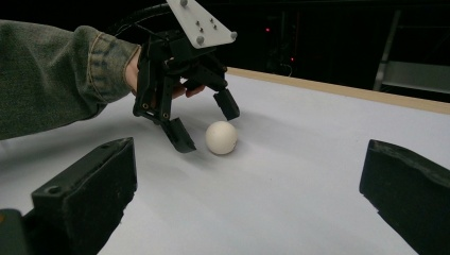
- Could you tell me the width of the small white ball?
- 3.8 centimeters
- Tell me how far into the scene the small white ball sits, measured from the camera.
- 26.5 centimeters
